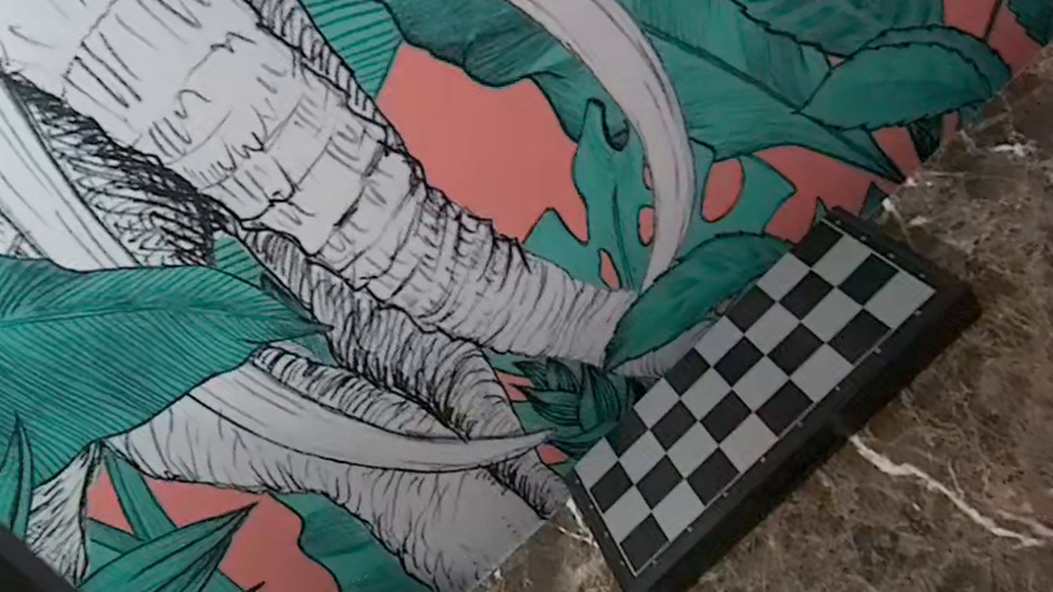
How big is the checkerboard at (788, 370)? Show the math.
Real span ≈ 27.4 cm
Opposite edges: (604, 548), (910, 254)
Span in the image = √((910 - 604)² + (548 - 254)²) = 424 px
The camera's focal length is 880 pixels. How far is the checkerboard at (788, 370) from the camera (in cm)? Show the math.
Distance from the camera = focal length × real span / span in the image = 880 × 27.4 / 424 = 56.9 cm
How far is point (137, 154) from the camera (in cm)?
54.7
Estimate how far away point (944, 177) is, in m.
0.63
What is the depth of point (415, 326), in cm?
66.0
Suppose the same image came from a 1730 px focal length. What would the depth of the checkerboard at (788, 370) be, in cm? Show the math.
Distance from the camera = focal length × real span / span in the image = 1730 × 27.4 / 424 = 111.8 cm
